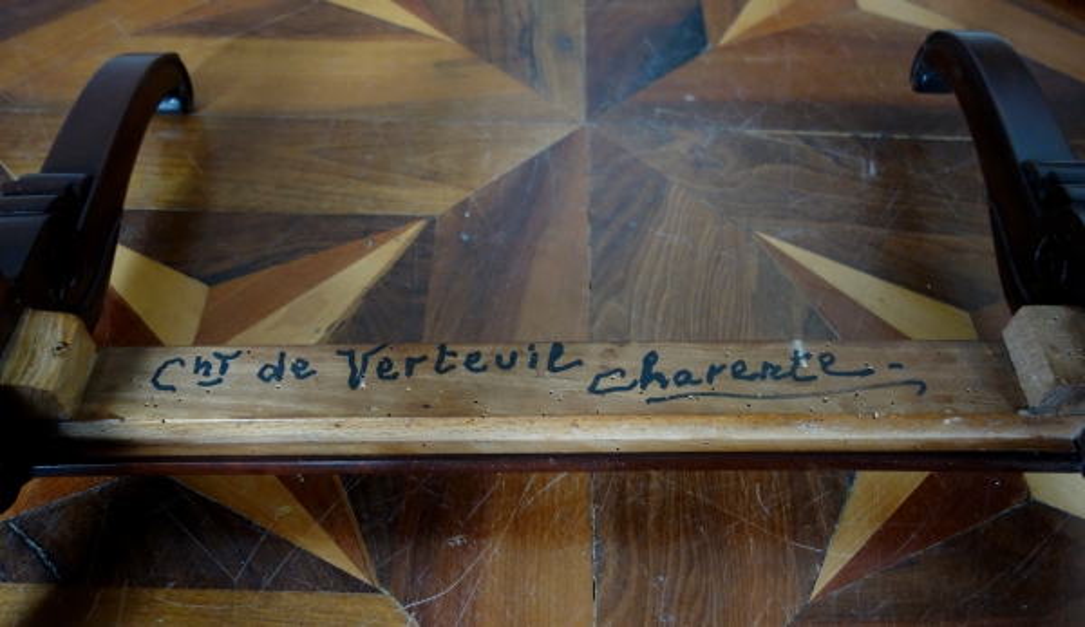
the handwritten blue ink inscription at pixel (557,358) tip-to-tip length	0.40m
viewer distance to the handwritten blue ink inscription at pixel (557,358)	0.65m
